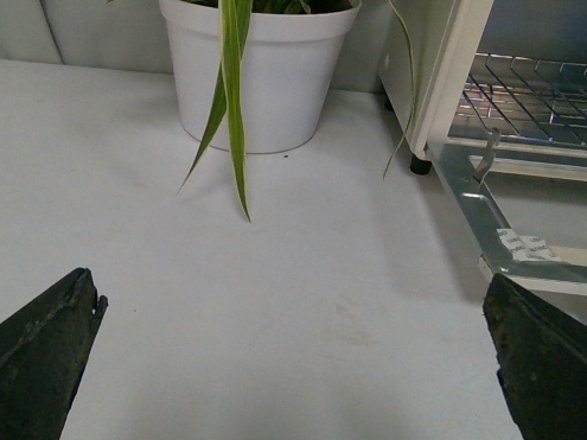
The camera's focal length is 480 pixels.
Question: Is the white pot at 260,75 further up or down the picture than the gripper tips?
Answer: up

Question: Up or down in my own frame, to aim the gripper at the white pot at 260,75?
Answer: down

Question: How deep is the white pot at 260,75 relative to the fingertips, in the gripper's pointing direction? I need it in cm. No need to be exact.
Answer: 30

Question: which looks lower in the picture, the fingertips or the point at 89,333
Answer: the point at 89,333

